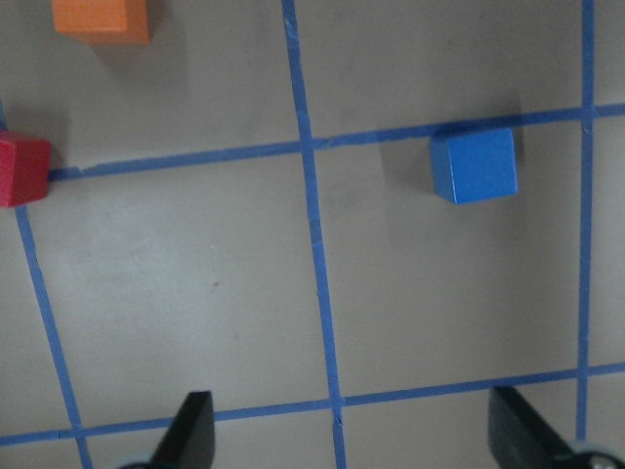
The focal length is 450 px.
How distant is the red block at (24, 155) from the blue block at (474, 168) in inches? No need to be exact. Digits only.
13
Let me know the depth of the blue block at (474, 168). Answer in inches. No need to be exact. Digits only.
13
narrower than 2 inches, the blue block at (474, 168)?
no
